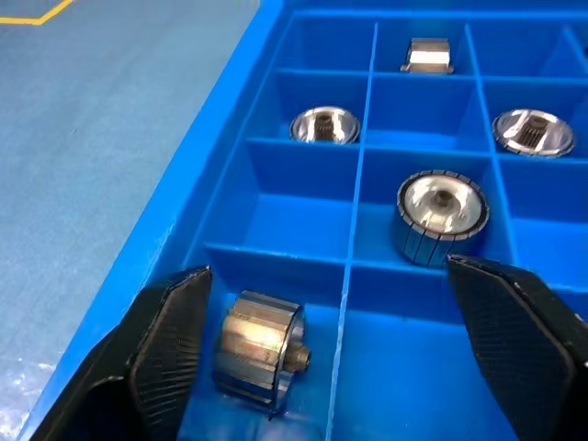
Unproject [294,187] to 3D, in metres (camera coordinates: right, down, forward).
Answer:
(0.000, -0.017, 0.180)

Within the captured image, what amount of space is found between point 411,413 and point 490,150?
0.109 meters

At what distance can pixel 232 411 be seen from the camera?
12.6 centimetres

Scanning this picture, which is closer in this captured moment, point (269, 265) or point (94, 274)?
point (269, 265)

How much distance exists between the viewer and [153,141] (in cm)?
22.2

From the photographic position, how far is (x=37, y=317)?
6.10 inches

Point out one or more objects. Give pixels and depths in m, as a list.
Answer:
- roller (259, 347): 0.113 m

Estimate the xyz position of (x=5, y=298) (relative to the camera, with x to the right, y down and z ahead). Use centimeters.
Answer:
(-13.1, 3.4, 16.1)

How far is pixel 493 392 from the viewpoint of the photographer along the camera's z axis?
80 mm

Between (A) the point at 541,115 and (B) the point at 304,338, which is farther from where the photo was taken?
(A) the point at 541,115

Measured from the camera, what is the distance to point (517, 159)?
0.148 metres

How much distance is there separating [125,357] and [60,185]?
0.180 metres

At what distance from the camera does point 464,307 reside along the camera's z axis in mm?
94

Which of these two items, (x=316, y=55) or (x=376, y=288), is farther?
(x=316, y=55)

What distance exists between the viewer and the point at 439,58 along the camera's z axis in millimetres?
199

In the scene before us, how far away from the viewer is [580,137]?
17.5 cm

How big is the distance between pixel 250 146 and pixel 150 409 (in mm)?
121

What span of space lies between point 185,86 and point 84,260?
145 mm
